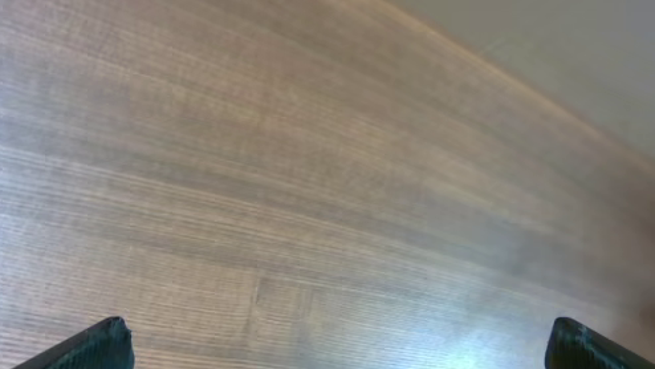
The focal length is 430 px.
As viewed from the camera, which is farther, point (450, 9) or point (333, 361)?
point (450, 9)

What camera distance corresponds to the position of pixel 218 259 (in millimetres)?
263

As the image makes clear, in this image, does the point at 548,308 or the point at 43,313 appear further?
the point at 548,308

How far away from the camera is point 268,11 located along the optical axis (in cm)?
34.1

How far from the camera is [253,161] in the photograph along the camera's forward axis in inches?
11.62

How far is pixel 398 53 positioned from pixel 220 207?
227mm

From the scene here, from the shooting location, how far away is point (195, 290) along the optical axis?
0.252m

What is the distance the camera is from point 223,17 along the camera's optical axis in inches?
12.58

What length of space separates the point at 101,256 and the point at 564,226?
0.423m

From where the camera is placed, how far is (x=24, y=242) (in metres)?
0.221

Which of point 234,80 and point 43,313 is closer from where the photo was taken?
point 43,313

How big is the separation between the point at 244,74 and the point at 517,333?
30.9 cm

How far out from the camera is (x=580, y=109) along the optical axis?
0.511m

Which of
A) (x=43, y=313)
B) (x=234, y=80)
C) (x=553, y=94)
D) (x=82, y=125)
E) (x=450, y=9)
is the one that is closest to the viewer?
(x=43, y=313)

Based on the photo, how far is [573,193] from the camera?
46.8 cm

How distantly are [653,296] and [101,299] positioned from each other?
563mm

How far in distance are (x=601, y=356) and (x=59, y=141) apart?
0.871 ft

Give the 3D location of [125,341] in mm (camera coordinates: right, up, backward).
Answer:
(-44, -34, -95)

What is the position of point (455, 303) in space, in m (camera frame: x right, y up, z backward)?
(0.102, -0.095, -0.340)

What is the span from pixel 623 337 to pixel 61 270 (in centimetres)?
50.4

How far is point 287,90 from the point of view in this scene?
32.6cm

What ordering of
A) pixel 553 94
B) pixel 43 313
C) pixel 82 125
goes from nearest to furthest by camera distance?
pixel 43 313 < pixel 82 125 < pixel 553 94

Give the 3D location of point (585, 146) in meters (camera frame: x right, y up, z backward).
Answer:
(0.313, 0.046, -0.509)
